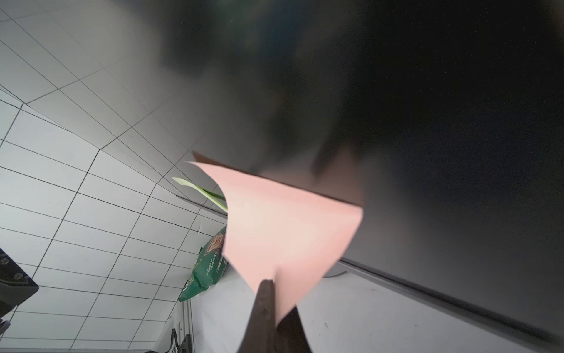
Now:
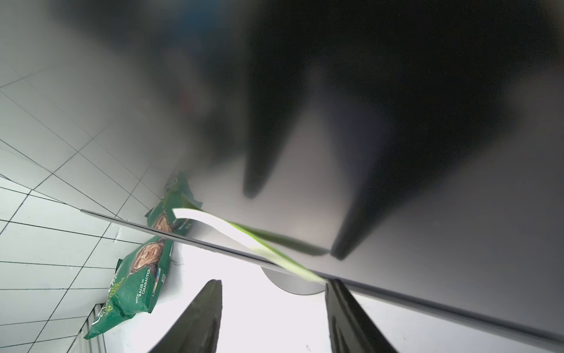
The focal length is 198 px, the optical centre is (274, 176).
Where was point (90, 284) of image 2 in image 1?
[183, 263]
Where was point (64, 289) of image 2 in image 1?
[169, 265]
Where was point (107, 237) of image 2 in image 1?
[193, 229]
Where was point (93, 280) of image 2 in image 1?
[185, 261]
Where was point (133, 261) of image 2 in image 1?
[207, 247]
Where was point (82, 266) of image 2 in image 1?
[178, 249]
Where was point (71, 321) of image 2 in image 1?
[173, 289]
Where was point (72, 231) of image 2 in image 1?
[173, 222]
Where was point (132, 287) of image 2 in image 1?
[205, 265]
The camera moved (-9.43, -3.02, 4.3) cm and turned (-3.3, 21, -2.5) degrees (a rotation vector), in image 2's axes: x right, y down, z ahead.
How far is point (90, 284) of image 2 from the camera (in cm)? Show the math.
Match in image 1: (183, 263)
Lens distortion: small, but non-square pixels can throw off triangulation
Depth ≈ 56.1 cm
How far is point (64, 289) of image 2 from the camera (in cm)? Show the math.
Match in image 1: (169, 265)
Lens distortion: small, but non-square pixels can throw off triangulation
Depth ≈ 52.3 cm
